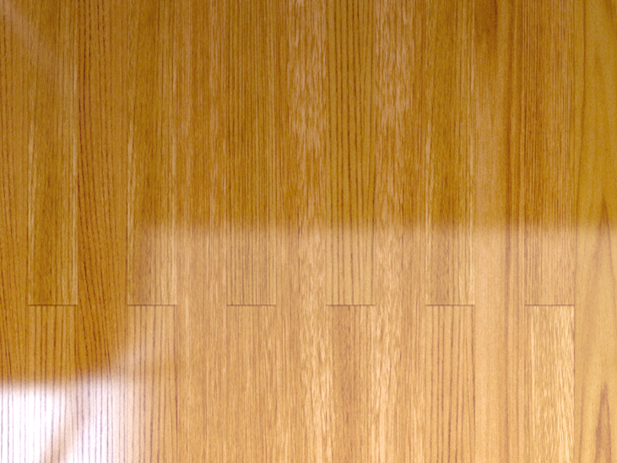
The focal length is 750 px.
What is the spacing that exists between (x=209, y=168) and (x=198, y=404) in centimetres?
12

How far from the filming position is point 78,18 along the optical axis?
397 millimetres

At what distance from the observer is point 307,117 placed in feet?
1.29

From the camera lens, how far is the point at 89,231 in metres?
0.40

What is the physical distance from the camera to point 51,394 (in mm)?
402

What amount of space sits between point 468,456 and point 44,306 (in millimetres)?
236

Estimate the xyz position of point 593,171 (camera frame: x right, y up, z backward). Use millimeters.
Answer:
(149, 32, -385)

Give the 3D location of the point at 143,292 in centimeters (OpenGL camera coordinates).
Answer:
(-9, -3, -40)

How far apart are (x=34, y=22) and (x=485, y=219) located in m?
0.26

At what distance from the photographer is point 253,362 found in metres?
0.40

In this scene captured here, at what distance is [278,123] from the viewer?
39cm

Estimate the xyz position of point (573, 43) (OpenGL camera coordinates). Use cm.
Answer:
(14, 10, -38)

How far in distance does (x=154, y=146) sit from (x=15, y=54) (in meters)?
0.09

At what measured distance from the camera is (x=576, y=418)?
0.39 m

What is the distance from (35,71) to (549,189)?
0.91ft

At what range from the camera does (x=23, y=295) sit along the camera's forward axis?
0.40 meters

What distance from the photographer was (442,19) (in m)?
0.39

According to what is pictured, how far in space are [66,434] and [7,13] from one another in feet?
0.73
